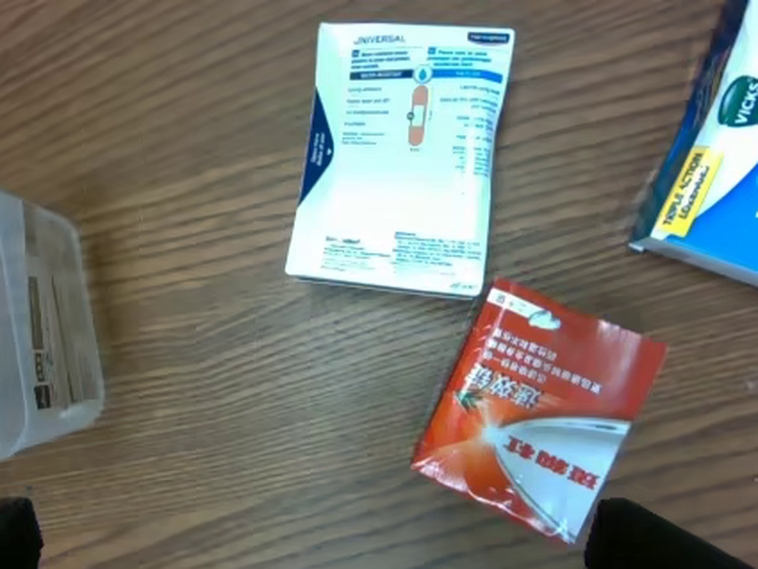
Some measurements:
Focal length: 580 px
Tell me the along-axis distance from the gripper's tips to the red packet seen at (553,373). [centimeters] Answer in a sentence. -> It's 13cm.
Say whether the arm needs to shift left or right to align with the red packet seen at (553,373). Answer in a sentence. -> I'd say right.
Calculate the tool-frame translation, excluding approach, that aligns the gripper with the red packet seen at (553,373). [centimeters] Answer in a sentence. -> You'd move 10cm to the right and 4cm down.
